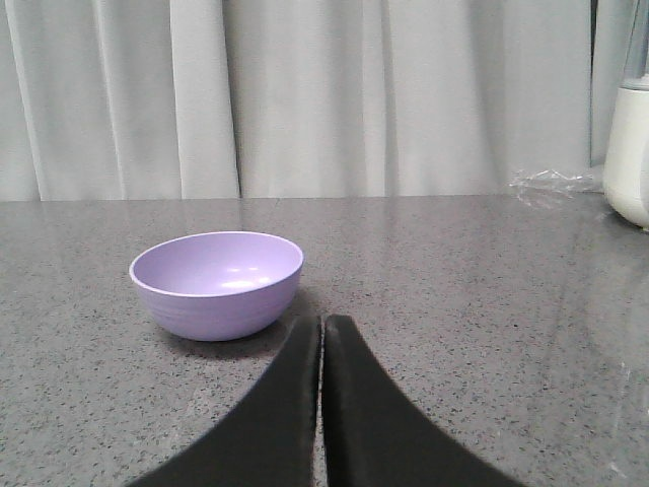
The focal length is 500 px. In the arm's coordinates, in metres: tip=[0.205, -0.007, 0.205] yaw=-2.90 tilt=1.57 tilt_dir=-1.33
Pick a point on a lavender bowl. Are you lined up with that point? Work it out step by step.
Lavender bowl: at (221, 284)
Spot straight below the gripper: below the image
Offset right in the image ≈ -0.087 m
Offset up in the image ≈ 0.300 m
Image right, in the arm's axes = (cos(yaw), sin(yaw)) = (cos(-2.90), sin(-2.90)) = (-0.971, -0.239)
Image up, in the arm's axes = (-sin(yaw), cos(yaw)) = (0.239, -0.971)
Move = offset right * image right + offset up * image up = -0.087 * (-0.971, -0.239) + 0.300 * (0.239, -0.971) = (0.156, -0.271) m
Target = tip + move = (0.205, -0.007) + (0.156, -0.271) = (0.361, -0.278) m
Length of the move = sqrt(0.156^2 + (-0.271)^2) = 0.313 m
Lined up (within 0.02 m)? 0.313 >= 0.02, so no
